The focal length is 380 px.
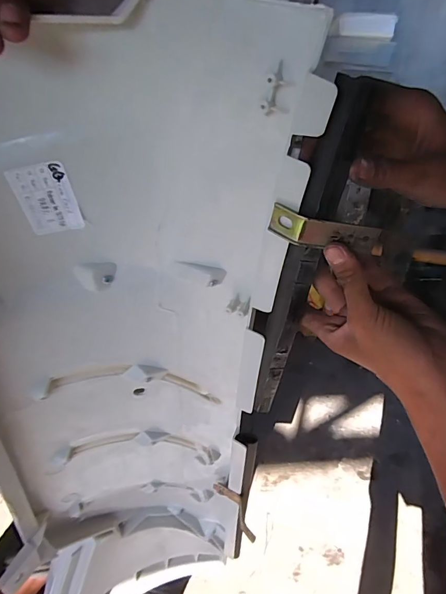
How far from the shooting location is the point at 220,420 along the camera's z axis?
0.506 meters

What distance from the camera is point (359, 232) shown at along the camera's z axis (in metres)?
0.260

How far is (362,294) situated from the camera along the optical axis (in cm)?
25.7

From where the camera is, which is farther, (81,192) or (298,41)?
(81,192)

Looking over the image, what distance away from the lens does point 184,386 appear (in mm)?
467

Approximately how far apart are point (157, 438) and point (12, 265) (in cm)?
29.8

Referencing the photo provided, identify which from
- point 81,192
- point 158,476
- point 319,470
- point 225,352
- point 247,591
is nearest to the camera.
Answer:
point 81,192

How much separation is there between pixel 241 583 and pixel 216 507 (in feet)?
2.166

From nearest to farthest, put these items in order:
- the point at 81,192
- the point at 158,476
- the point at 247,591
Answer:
the point at 81,192 < the point at 158,476 < the point at 247,591

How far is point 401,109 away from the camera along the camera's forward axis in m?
0.237

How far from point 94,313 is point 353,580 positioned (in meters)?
1.278

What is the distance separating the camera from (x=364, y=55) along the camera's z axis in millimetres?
1928

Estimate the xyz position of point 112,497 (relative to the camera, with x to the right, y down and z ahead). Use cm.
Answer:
(-16.3, 30.0, 60.5)

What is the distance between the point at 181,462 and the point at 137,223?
389 mm

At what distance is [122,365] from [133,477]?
236mm

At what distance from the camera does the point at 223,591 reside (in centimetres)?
117.0

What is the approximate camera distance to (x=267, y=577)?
1189mm

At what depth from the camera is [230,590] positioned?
1.171 metres

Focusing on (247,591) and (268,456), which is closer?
(247,591)

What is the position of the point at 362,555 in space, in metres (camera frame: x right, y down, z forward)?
(0.452, 0.832, 1.235)

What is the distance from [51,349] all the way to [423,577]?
137.6cm

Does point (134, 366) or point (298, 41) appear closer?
point (298, 41)

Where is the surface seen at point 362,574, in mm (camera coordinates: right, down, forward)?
(436, 859, 1195)
